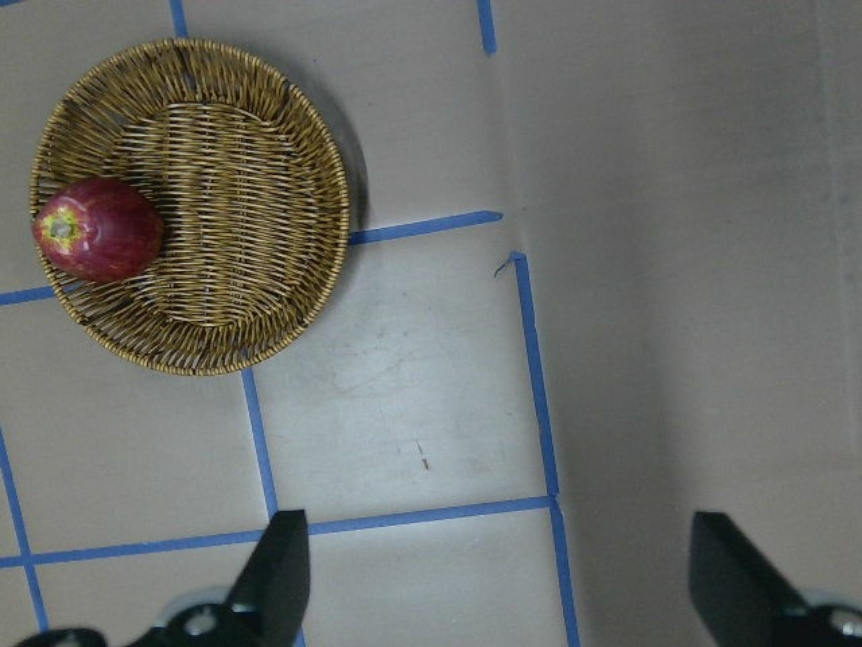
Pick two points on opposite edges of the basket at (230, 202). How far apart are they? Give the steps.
Actual size ≈ 25.0 cm
Edge pixels: (190, 39), (190, 375)
Size in the image = 375 − 39 = 336 px
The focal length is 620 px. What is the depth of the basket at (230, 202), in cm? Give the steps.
Depth = focal length × actual size / size in the image = 620 × 25.0 / 336 = 46.1 cm
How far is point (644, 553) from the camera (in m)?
0.511
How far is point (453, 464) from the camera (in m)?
0.517
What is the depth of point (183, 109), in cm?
49.6
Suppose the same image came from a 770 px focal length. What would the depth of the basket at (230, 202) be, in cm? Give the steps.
Depth = focal length × actual size / size in the image = 770 × 25.0 / 336 = 57.3 cm
